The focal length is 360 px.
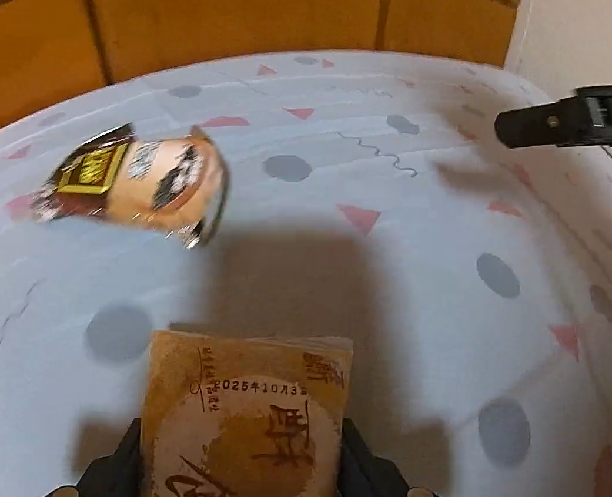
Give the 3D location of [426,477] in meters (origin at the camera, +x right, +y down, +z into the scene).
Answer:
(0.049, 0.080, 0.109)

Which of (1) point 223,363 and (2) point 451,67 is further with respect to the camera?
(2) point 451,67

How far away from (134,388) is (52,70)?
39.1 cm

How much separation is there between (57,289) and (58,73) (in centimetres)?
32.5

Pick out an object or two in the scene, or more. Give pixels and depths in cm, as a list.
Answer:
- orange packet (244, 447): 8.2 cm
- brown-and-gold packet (138, 183): 17.3 cm

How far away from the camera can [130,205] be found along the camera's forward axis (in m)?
0.17

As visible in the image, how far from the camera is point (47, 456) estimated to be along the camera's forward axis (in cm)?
9.1

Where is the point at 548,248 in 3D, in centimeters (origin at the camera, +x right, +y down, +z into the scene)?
(17.3, -1.0, 21.7)

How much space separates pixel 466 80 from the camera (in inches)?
18.30

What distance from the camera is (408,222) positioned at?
20.6cm

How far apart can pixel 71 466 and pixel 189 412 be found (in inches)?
2.42

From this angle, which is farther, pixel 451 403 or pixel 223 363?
pixel 451 403

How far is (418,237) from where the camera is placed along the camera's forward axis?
0.648ft

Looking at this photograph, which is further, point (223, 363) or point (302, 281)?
point (302, 281)

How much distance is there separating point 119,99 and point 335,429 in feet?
1.12

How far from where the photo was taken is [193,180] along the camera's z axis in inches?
6.94

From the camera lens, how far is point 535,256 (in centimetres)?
20.7

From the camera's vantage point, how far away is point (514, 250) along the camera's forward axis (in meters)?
0.21
